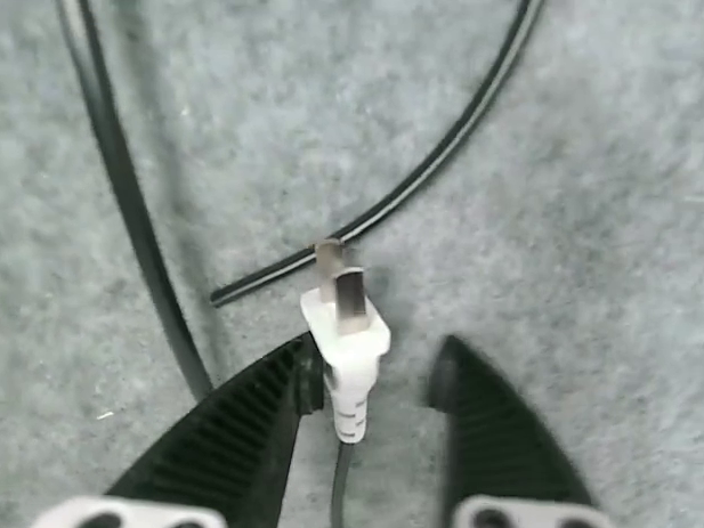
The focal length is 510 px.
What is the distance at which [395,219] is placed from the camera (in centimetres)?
11.7

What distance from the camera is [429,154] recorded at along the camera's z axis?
11.1cm

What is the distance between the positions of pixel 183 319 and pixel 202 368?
0.015 meters

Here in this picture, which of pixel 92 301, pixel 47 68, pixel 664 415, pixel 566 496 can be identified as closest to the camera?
pixel 566 496

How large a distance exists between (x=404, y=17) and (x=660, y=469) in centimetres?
15.6

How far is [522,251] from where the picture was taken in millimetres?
124

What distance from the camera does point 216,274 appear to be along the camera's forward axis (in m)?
0.120

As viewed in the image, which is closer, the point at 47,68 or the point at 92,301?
the point at 47,68

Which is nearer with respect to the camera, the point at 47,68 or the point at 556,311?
the point at 47,68

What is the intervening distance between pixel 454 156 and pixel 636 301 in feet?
0.213

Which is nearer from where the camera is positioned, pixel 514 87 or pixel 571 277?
pixel 514 87

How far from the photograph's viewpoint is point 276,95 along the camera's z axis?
104 millimetres

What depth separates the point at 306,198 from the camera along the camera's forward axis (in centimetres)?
11.4

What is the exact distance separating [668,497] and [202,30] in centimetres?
19.3

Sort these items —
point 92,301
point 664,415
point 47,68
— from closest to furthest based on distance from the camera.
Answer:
point 47,68
point 92,301
point 664,415

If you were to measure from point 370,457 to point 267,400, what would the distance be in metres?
0.058

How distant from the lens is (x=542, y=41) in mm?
104

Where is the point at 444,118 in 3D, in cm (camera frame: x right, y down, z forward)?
(2.0, -3.1, 10.9)

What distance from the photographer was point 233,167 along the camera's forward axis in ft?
0.360

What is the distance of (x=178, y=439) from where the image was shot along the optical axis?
0.089 meters

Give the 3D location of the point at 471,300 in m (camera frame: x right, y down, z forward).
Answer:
(0.030, 0.009, 0.128)

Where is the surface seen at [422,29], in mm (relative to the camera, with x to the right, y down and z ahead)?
(14, -46, 101)

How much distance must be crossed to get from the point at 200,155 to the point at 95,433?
0.080 metres
